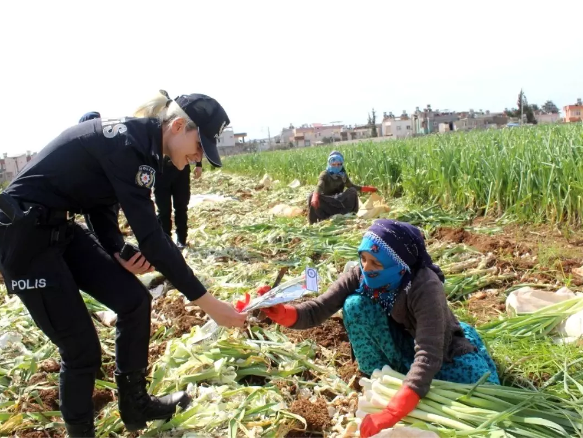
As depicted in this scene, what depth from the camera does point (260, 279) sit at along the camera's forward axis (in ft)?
12.7

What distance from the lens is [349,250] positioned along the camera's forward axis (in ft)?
13.9

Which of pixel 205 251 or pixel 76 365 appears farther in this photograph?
pixel 205 251

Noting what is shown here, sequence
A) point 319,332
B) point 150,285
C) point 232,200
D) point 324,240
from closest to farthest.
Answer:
point 319,332
point 150,285
point 324,240
point 232,200

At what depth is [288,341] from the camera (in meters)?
2.76

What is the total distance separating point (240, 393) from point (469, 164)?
177 inches

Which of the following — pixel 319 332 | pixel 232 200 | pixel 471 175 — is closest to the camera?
pixel 319 332

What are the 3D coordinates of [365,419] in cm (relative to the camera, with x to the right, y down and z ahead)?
(26, 71, 176)

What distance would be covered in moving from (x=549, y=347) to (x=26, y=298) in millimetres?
2248

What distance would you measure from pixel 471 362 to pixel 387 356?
0.36 metres

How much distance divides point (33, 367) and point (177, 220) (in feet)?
9.38

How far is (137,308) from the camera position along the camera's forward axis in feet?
6.16

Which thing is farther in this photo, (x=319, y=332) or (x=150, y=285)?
(x=150, y=285)

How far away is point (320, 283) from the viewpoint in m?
3.70

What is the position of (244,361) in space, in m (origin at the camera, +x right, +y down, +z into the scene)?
(-0.23, 0.71, 2.51)

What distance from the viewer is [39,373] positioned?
8.52 feet

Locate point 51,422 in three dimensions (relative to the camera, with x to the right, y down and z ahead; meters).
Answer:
(-1.05, 0.89, 2.21)

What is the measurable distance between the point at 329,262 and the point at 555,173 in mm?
2398

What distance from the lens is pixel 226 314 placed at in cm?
189

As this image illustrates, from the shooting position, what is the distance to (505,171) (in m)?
5.30

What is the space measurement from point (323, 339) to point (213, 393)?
808 millimetres

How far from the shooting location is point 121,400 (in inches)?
77.5

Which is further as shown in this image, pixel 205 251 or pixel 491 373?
pixel 205 251
